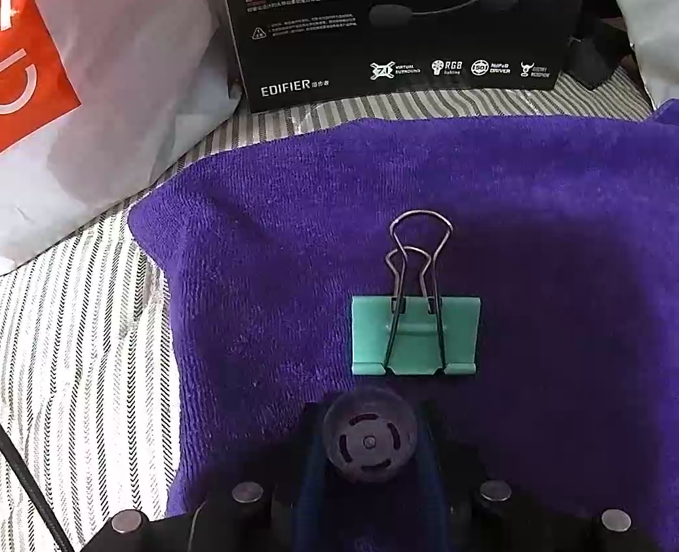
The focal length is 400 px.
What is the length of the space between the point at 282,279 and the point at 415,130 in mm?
80

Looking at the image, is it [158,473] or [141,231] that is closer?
[158,473]

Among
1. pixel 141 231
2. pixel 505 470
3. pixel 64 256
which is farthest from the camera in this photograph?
pixel 64 256

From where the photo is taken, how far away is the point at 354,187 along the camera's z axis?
0.521 ft

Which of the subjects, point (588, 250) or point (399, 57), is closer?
point (588, 250)

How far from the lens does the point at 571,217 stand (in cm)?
16.4

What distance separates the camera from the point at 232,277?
131 millimetres

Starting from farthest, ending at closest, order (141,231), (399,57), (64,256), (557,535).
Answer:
(399,57)
(64,256)
(141,231)
(557,535)

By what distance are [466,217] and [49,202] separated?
0.195 meters

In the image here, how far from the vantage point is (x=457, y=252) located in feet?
0.515

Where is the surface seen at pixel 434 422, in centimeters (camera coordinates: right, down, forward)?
(2.5, 3.8, 9.9)

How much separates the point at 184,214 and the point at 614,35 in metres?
0.354

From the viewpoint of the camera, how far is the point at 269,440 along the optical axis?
10.9 cm

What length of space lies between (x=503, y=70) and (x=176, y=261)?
0.228 m

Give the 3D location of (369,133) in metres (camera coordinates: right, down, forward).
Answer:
(0.011, -0.057, 0.153)

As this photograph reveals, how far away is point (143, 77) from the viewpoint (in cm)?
15.1

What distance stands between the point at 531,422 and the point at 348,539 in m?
0.071

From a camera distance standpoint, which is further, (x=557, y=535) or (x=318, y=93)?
(x=318, y=93)

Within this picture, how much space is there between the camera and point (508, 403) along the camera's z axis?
0.123m

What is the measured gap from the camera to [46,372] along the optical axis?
0.149 metres

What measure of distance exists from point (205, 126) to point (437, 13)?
146 mm

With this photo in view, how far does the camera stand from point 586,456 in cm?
10.8

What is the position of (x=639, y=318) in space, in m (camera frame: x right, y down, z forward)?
(0.126, 0.015, 0.135)
